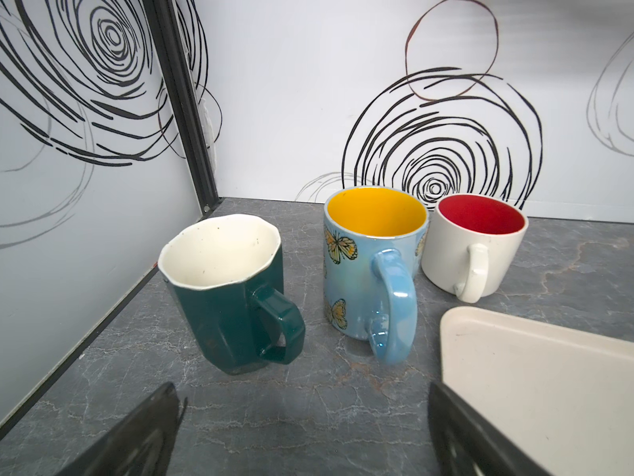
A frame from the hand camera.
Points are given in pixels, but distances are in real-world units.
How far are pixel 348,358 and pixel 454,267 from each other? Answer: 0.142 m
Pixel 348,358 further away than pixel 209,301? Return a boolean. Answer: true
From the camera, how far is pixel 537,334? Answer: 0.258 m
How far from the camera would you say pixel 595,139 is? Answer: 0.414 m
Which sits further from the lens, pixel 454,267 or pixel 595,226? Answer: pixel 595,226
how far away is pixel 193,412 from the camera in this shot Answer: 0.206 m
